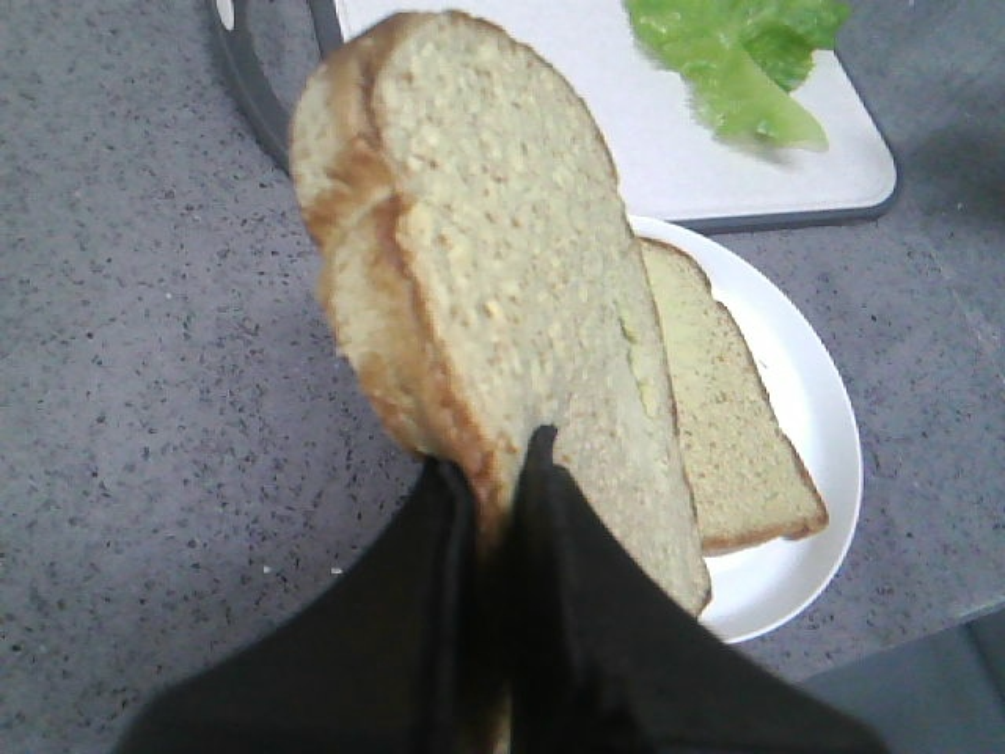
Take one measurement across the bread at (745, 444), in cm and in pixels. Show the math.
Physical size ≈ 11.4 cm
Edges: (709, 282), (767, 539)
Apparent size = sqrt((767 - 709)^2 + (539 - 282)^2) = 263 px
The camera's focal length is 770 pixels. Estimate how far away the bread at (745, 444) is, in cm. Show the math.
Distance from the camera = focal length * physical size / apparent size = 770 * 11.4 / 263 = 33.4 cm
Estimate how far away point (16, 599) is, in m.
0.240
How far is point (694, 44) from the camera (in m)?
0.426
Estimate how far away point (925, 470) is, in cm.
35.8
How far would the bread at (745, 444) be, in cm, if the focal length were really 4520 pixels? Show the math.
Distance from the camera = focal length * physical size / apparent size = 4520 * 11.4 / 263 = 195.9 cm
